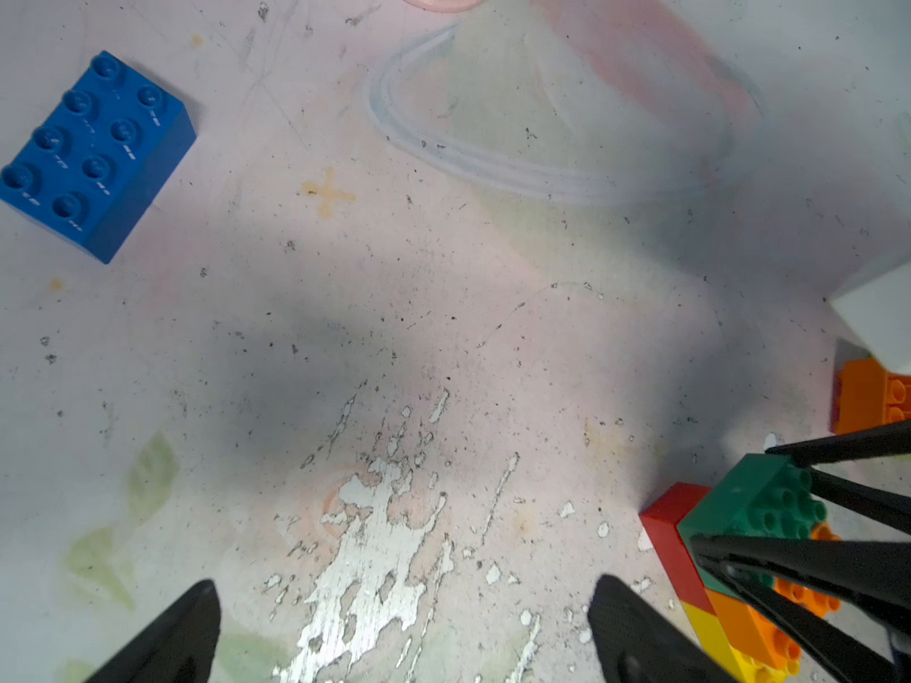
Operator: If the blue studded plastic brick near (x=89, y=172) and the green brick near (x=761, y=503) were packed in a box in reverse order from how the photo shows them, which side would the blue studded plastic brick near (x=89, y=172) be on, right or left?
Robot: Right.
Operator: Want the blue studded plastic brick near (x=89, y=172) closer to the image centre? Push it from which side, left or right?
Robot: Left.
